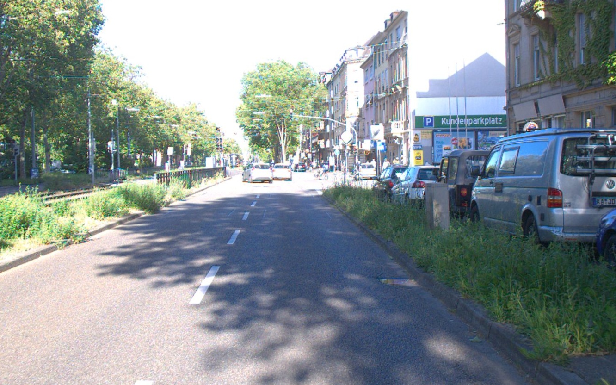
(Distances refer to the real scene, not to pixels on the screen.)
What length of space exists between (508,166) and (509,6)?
86.6ft

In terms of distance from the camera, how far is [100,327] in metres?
7.05

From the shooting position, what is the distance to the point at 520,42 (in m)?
36.8

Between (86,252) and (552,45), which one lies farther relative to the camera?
(552,45)

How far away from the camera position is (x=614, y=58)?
26665 millimetres

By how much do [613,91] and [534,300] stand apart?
22729 mm

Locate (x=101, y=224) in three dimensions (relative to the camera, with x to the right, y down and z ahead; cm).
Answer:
(-472, 69, 1706)

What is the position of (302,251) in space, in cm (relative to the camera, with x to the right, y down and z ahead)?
(-10, 101, 1355)

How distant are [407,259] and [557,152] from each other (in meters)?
2.78

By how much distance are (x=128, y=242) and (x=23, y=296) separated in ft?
19.3

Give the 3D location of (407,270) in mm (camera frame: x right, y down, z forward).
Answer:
(1530, 1133, 11530)

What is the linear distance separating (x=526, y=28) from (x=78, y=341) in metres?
33.1

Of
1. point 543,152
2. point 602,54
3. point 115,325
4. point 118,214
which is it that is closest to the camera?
point 115,325

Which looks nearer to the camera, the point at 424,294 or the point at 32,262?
the point at 424,294

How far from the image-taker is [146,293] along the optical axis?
8.89 metres

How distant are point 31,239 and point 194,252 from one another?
9.05 ft

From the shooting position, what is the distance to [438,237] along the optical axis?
11.5 m

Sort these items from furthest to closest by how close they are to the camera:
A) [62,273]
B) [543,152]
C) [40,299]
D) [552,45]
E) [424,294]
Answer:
[552,45]
[543,152]
[62,273]
[424,294]
[40,299]

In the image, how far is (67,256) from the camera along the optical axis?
479 inches

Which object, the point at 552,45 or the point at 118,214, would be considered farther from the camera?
the point at 552,45

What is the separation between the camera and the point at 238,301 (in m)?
8.55

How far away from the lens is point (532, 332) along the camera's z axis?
6137 mm

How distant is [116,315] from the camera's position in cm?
769
